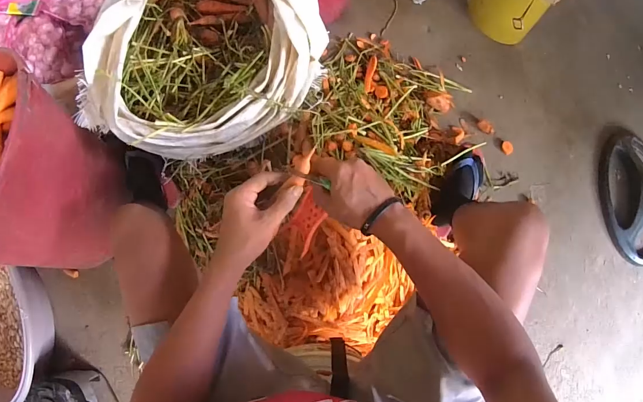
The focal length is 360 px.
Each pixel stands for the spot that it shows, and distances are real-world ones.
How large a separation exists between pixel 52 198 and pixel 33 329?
0.431 meters

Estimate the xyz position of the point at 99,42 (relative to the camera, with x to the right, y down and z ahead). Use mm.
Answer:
(-443, -330, 569)

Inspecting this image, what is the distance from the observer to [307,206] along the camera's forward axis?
1.665 feet

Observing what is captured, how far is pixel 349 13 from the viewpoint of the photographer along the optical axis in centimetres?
109.5

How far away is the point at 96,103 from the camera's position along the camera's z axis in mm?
647

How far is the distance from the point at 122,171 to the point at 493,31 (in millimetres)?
1235

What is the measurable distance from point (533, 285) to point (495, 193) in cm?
63.1

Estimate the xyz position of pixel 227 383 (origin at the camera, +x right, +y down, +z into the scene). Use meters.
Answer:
(-0.114, 0.233, 0.400)

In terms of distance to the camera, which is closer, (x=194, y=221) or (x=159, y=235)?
(x=159, y=235)

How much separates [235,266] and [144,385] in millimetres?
179

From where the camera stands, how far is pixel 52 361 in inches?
30.12

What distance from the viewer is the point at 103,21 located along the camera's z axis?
1.718ft

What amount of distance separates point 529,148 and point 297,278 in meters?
0.904

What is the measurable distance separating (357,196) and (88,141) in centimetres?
65.1

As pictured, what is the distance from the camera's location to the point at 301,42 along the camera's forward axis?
55.4 cm

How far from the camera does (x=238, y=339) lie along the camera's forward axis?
1.518 ft

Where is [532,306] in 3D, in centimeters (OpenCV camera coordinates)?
(66.6, 31.9, 93.4)

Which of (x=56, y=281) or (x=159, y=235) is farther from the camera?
(x=56, y=281)

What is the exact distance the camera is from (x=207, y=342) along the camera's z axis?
38.3 cm

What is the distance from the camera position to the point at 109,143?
0.793m
